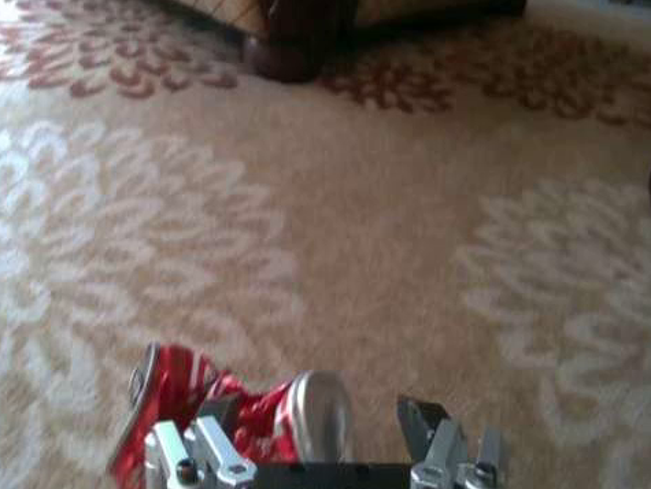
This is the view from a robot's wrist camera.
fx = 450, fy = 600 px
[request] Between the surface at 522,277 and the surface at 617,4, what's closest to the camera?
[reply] surface at 522,277
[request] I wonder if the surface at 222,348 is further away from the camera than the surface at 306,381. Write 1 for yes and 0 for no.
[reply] 1
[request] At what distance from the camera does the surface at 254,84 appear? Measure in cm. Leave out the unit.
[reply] 63.2
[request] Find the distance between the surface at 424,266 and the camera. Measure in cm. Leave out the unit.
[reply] 37.0
